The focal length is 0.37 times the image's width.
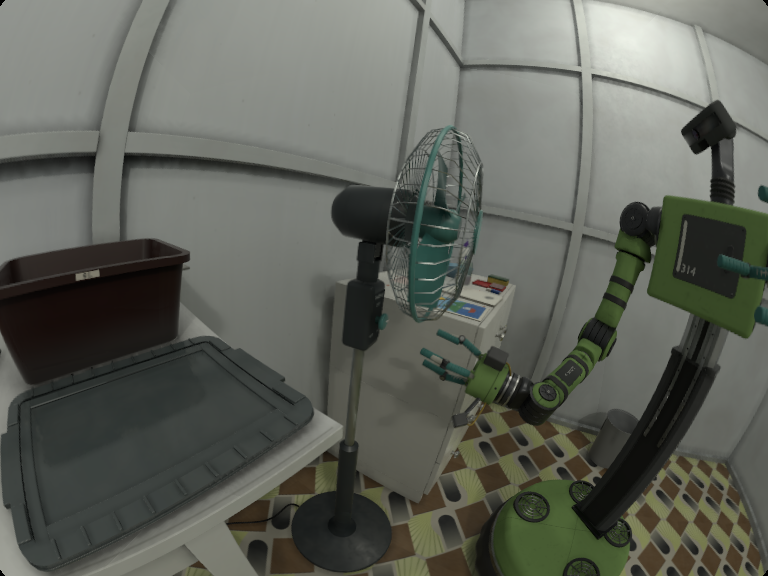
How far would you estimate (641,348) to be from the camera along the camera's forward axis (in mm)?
1137

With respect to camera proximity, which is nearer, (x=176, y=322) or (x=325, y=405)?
(x=176, y=322)

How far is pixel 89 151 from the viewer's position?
25.6 cm

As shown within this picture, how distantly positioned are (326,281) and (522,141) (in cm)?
132.8

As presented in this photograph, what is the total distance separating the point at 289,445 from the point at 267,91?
747 mm

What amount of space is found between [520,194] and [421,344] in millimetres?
1128

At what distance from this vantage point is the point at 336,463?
3.563 ft

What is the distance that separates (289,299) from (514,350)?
1.34m

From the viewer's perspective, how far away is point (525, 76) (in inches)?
48.59

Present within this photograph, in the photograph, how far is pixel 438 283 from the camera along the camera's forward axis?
474 mm

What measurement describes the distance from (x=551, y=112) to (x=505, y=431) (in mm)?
1829

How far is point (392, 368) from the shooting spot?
875mm

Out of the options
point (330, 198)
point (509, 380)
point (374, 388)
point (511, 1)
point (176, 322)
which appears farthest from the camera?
point (511, 1)

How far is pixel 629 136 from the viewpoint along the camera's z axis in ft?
3.27

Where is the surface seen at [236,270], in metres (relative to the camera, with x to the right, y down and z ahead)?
(-0.369, -0.044, 0.653)

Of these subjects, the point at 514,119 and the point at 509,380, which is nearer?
the point at 509,380

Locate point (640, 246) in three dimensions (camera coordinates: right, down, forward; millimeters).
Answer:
(580, -94, 461)

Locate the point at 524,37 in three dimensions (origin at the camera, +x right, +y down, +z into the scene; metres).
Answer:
(0.879, -1.567, 1.153)

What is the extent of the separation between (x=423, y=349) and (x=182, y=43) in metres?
0.80

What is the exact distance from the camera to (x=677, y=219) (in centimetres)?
35.2

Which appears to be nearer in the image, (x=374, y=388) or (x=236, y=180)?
(x=236, y=180)

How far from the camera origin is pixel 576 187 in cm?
124.1

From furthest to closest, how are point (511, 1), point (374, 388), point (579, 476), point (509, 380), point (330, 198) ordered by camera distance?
1. point (511, 1)
2. point (579, 476)
3. point (374, 388)
4. point (330, 198)
5. point (509, 380)
